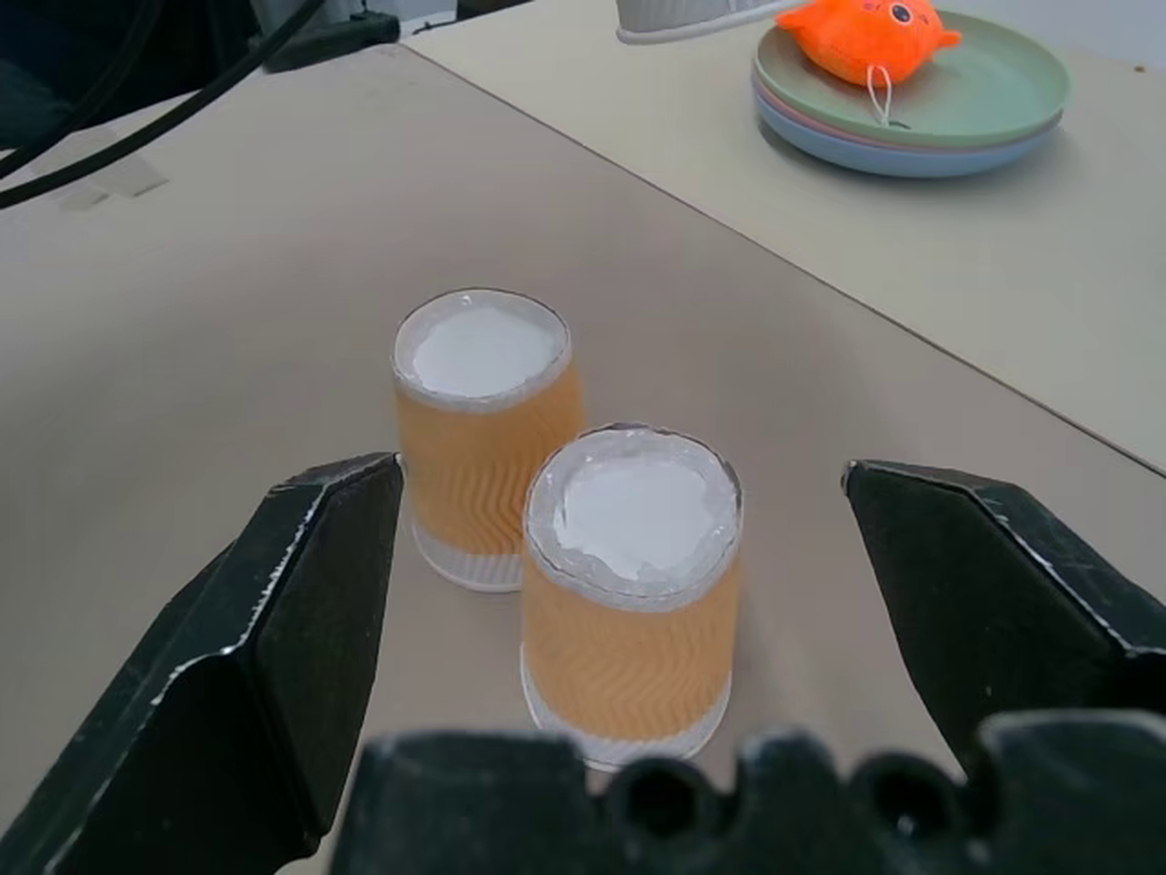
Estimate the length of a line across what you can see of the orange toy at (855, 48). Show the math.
Physical span ≈ 9.9 cm
Edges: (800, 48), (948, 48)
Apparent span = 948 - 800 = 148 px
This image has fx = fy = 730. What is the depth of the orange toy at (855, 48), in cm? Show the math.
Distance from the camera = focal length · physical span / apparent span = 730 · 9.9 / 148 = 48.8 cm
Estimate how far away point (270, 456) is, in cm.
29.2
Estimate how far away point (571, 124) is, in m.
0.50
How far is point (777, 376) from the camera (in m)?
0.32
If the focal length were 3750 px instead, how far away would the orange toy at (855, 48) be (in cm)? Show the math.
Distance from the camera = focal length · physical span / apparent span = 3750 · 9.9 / 148 = 250.8 cm
